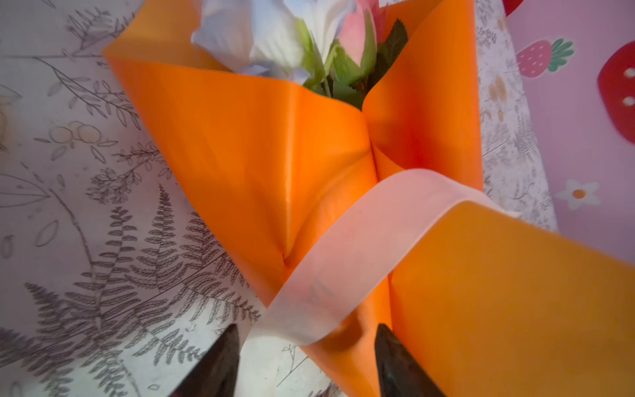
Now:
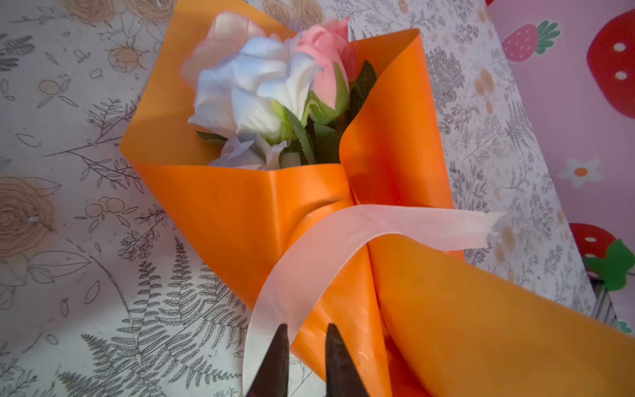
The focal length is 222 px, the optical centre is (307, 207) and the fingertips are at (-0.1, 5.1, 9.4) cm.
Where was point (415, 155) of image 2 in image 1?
[452, 122]
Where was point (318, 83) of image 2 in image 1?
[346, 31]
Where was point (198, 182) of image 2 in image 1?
[196, 91]
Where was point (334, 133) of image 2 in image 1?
[355, 94]
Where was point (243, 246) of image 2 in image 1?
[243, 192]
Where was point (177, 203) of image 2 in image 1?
[166, 120]
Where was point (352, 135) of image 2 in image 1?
[378, 95]
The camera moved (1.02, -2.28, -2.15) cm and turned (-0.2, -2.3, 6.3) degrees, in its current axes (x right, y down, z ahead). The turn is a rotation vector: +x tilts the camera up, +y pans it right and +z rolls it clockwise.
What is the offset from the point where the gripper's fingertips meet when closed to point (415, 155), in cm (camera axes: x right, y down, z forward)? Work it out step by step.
In image 1: (452, 122)
Lens distortion: small
Without the rotation = (452, 122) rotated by (0.2, 2.3, -6.3) degrees = (455, 102)
Shift in y = 102 - 155 = -53 px
Pixels from centre = 102 - 207 = -105 px
Depth = (focal length * move down - pixels from centre * move ahead) / shift = (222 * (-2.28) - (-105) * (-2.15)) / (-53) = (-506.16 - 225.75) / (-53) = -731.91 / (-53) = 13.8 cm
Right of the camera: about 6.7 cm
Down from the camera: about -3.0 cm
From the fingertips = (right, down, depth) - fingertips = (6.7, -3.0, 13.8) - (-0.1, 5.1, 9.4) = (6.8, -8.1, 4.4) cm
If I closed now, would that point be between the fingertips? no
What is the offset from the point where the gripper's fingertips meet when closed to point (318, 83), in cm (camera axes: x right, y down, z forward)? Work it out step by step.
In image 1: (346, 31)
Lens distortion: small
Without the rotation = (346, 31) rotated by (0.2, 2.3, -6.3) degrees = (336, 25)
Shift in y = 25 - 83 = -58 px
Pixels from centre = 25 - 207 = -182 px
Depth = (focal length * move down - pixels from centre * move ahead) / shift = (222 * (-2.28) - (-182) * (-2.15)) / (-58) = (-506.16 - 391.3) / (-58) = -897.46 / (-58) = 15.5 cm
Right of the camera: about 0.8 cm
Down from the camera: about -8.1 cm
From the fingertips = (right, down, depth) - fingertips = (0.8, -8.1, 15.5) - (-0.1, 5.1, 9.4) = (0.9, -13.2, 6.1) cm
If I closed now, would that point be between the fingertips? no
